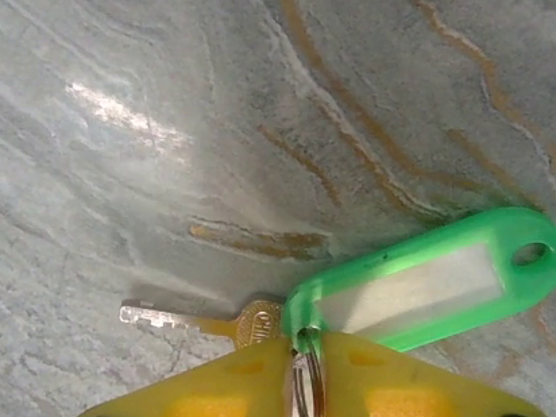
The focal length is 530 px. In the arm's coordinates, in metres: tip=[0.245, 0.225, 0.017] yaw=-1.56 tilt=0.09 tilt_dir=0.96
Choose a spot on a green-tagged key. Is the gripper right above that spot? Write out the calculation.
Green-tagged key: at (463, 275)
Going straight down, the gripper lands at: (309, 339)
Gap right in the image: about 0.025 m
Gap up in the image: about 0.017 m
Image right, in the arm's axes = (cos(yaw), sin(yaw)) = (cos(-1.56), sin(-1.56)) = (0.011, -1.000)
Image up, in the arm's axes = (-sin(yaw), cos(yaw)) = (1.000, 0.011)
Move = gap right * image right + gap up * image up = 0.025 * (0.011, -1.000) + 0.017 * (1.000, 0.011) = (0.017, -0.025) m
New position = tip + move = (0.245, 0.225) + (0.017, -0.025) = (0.262, 0.200) m
Distance to move = sqrt(0.017^2 + (-0.025)^2) = 0.030 m
Lined up (within 0.02 m)? 0.030 >= 0.02, so no
